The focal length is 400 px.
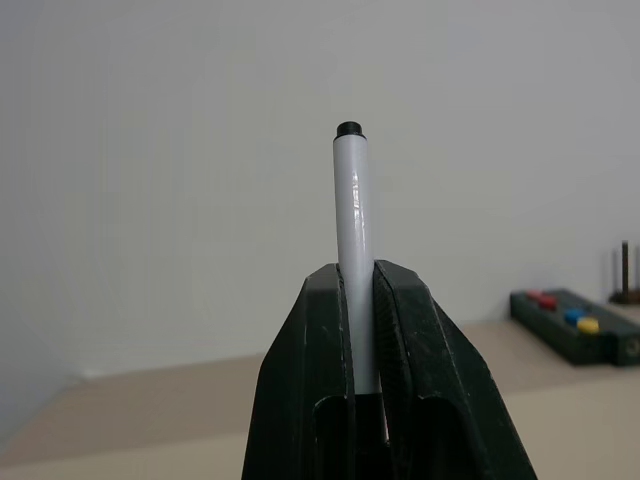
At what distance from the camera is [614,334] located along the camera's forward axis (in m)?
0.446

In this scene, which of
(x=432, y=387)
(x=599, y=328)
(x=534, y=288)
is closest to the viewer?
(x=432, y=387)

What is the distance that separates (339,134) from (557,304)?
57.8 centimetres

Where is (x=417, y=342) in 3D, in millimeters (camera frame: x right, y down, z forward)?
(16, 17, 65)

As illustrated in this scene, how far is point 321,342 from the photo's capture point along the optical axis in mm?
66

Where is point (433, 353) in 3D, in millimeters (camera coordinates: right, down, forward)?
(18, 18, 63)

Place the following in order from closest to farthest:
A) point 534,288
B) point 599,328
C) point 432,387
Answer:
1. point 432,387
2. point 599,328
3. point 534,288

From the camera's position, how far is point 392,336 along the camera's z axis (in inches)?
2.74

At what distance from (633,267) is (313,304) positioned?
2.598ft

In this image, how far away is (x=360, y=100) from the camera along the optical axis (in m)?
0.566

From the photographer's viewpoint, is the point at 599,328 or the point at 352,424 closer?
the point at 352,424

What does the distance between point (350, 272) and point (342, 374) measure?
0.034 m

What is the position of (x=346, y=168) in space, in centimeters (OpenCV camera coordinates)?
(0.7, -1.9, 10.2)

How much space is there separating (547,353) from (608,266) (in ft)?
0.828

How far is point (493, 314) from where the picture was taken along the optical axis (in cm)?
64.2

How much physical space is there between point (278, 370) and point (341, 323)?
0.54 inches

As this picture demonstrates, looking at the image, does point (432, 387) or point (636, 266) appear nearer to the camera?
point (432, 387)

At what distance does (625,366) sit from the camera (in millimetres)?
451

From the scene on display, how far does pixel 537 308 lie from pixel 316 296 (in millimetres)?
586

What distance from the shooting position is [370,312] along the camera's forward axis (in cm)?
8.7

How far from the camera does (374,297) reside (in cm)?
8.9

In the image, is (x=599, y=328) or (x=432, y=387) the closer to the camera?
(x=432, y=387)

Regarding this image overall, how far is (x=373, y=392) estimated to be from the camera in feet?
0.261
